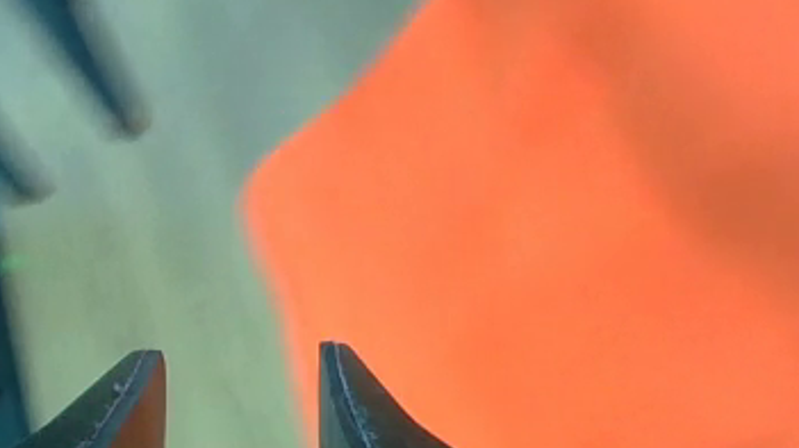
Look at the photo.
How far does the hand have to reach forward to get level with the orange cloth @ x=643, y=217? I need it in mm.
79 mm.
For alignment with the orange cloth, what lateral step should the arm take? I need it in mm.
105 mm to the right.
